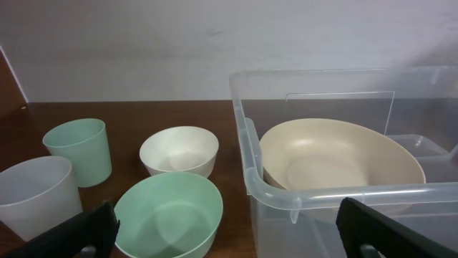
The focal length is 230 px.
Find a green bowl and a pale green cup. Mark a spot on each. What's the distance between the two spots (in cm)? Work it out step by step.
Green bowl: at (169, 208), depth ~ 30.6 cm
Pale green cup: at (86, 142), depth ~ 30.9 cm
Gap across the image ~ 14.1 cm
Depth gap = 30.9 - 30.6 = 0.3 cm
Total distance = sqrt(gap across the image**2 + depth gap**2) = sqrt(14.1**2 + 0.3**2) = 14.1 cm
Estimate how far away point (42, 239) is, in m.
0.062
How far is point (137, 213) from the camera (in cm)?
27.9
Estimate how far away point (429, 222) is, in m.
0.185
